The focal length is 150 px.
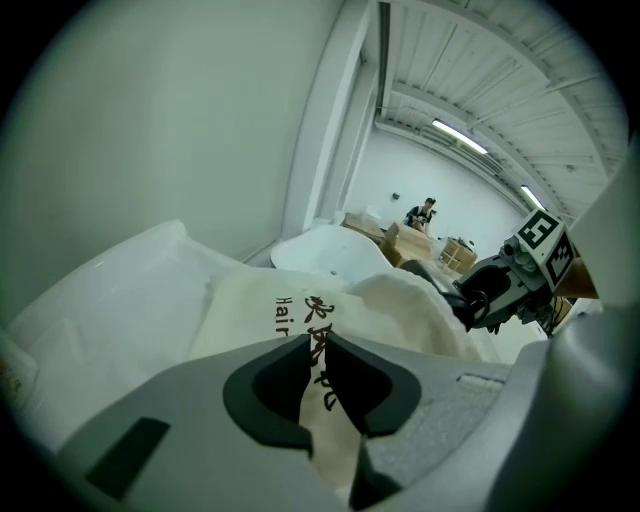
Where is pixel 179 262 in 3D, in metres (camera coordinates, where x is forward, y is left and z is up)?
(0.231, 0.270, -0.008)

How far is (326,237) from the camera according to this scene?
146.5cm

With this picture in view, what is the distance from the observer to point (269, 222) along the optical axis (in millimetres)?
911

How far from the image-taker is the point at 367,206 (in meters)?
3.630

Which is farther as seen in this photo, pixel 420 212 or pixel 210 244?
pixel 420 212

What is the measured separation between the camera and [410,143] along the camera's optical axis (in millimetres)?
2722

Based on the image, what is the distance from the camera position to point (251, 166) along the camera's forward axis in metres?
0.566

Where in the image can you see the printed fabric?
(318,325)

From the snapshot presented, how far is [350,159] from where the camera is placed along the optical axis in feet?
5.369

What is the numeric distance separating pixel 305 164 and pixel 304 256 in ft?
2.093

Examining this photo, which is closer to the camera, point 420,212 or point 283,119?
point 283,119

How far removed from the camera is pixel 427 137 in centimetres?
240.4

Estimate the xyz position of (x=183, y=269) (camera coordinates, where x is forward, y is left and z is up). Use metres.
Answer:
(0.223, 0.249, -0.021)

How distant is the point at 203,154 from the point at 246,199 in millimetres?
296

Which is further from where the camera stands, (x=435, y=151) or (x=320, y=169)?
(x=435, y=151)

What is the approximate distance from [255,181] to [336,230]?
3.253 ft

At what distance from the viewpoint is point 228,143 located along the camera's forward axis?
0.403 m

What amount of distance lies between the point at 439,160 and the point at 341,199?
2.820 meters
